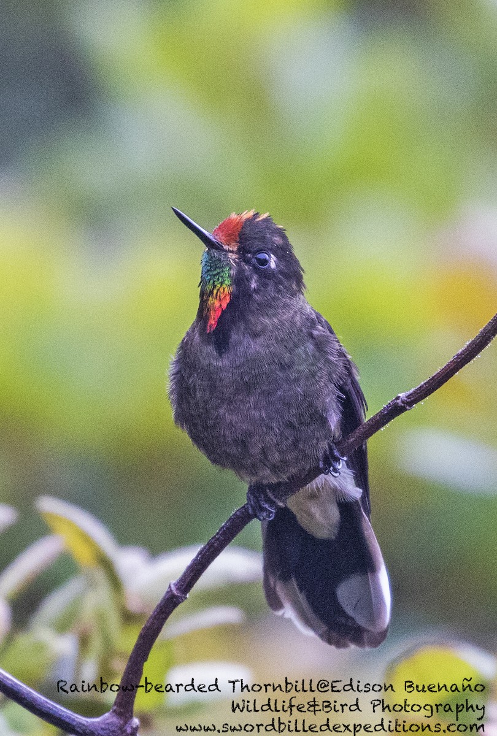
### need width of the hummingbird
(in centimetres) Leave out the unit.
3.7

